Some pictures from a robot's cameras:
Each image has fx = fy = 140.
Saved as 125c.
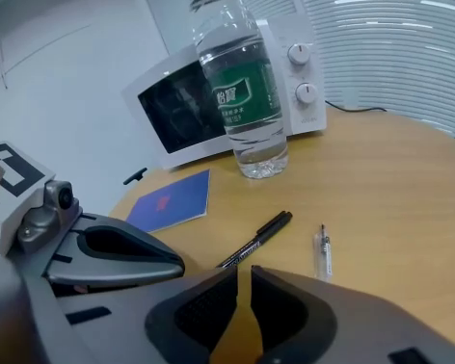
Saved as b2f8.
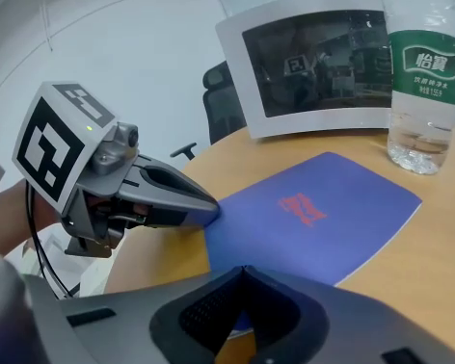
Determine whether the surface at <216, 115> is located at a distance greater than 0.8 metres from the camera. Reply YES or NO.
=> YES
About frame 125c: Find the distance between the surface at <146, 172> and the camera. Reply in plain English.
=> The depth of the surface at <146, 172> is 1.300 metres.
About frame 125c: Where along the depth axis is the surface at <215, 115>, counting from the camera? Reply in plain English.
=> The surface at <215, 115> appears at a camera distance of 0.306 metres.
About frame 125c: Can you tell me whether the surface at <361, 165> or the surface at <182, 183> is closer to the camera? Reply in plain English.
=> Of the surface at <182, 183> and the surface at <361, 165>, the one nearer the lens is the surface at <361, 165>.
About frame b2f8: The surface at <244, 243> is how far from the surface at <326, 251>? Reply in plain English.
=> From the surface at <326, 251> to the surface at <244, 243> it is 0.072 metres.
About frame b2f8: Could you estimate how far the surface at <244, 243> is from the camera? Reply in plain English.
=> The depth at the surface at <244, 243> is 0.128 metres.
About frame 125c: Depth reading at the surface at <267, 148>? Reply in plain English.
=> The distance from the camera to the surface at <267, 148> is 0.200 metres.
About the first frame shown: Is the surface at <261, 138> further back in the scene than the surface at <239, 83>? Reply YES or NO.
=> YES
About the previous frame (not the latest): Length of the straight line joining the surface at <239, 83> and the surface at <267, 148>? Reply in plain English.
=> The surface at <239, 83> and the surface at <267, 148> are 0.093 metres apart.
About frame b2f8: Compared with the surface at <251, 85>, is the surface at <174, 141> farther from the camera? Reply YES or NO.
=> YES
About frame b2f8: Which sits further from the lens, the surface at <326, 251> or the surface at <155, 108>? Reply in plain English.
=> Comparing the surface at <155, 108> with the surface at <326, 251>, the object at greater depth is the surface at <155, 108>.
